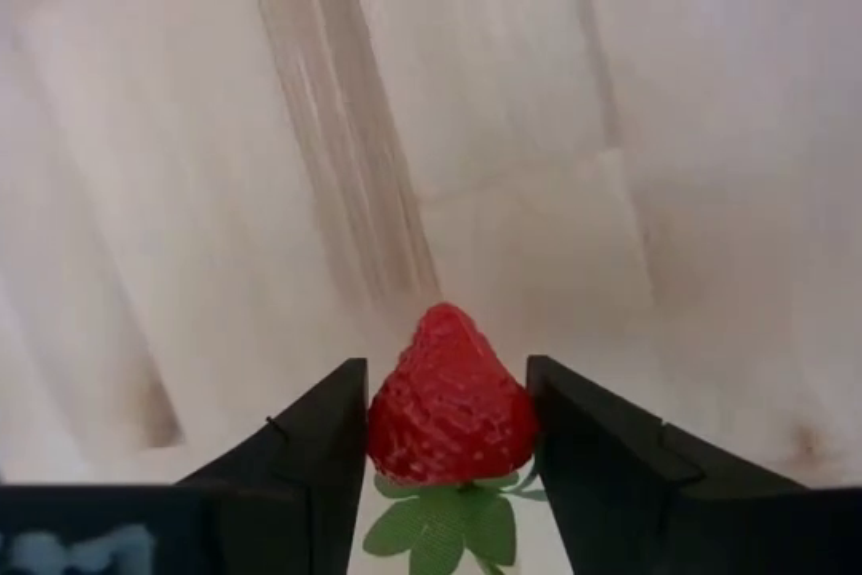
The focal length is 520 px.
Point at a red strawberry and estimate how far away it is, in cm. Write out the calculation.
Position in the image: (452, 414)
Edges: (375, 463), (503, 365)
Size in pixels = √((503 - 375)² + (463 - 365)²) = 161 px
Real size ≈ 2.9 cm
Depth = focal length × real size / size in pixels = 520 × 2.9 / 161 = 9.4 cm
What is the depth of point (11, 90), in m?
0.145
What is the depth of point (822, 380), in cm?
11.0
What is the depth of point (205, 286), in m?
0.145
